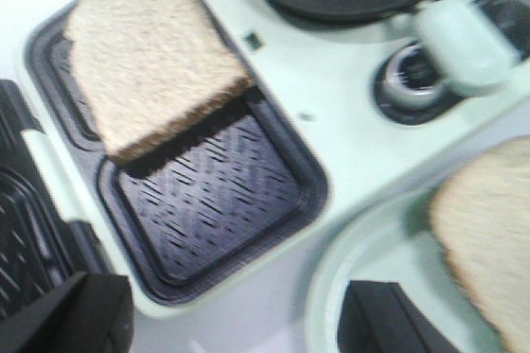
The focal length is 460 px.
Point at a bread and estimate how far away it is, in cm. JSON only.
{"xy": [154, 68], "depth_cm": 32.8}
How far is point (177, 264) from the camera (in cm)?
29.9
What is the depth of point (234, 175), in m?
0.31
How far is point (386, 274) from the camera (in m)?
0.32
